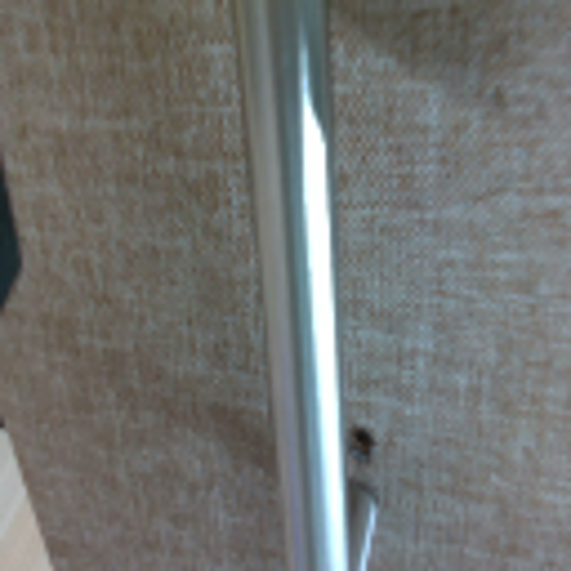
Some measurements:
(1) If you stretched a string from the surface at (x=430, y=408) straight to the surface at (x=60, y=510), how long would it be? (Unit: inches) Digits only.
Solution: 4.5
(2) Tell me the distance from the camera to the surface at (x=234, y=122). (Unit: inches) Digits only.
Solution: 4.3
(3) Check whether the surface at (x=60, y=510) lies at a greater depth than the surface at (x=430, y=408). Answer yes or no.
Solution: Yes
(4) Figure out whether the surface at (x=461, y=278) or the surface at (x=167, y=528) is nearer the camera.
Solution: surface at (x=461, y=278)
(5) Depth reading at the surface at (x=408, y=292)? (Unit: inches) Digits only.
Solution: 4.4
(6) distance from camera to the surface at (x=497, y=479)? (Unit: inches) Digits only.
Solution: 4.9
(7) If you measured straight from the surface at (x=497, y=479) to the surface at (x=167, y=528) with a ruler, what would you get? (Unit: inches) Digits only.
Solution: 3.6
